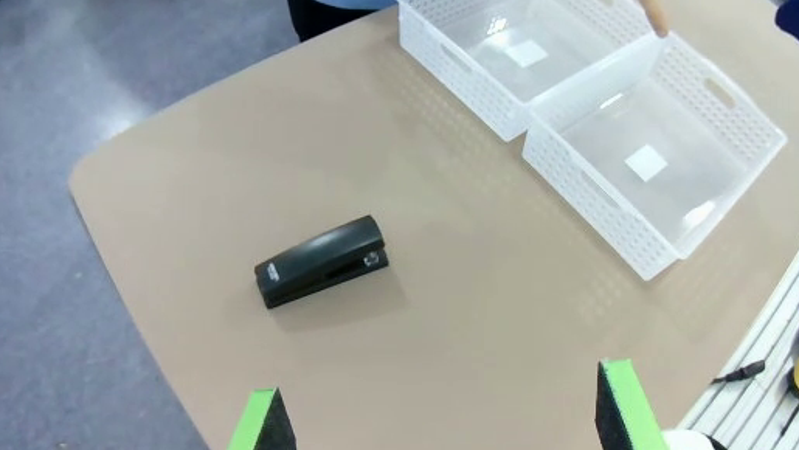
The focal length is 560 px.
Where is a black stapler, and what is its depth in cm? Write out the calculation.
Position in the image: (346, 252)
Endpoints: (257, 284), (382, 238)
Span in the image = √((382 − 257)² + (284 − 238)²) = 133 px
Real span ≈ 11.5 cm
Depth = focal length × real span ÷ span in the image = 560 × 11.5 ÷ 133 = 48.4 cm
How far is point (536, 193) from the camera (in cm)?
58.7
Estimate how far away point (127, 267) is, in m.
0.498
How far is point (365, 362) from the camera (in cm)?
47.8
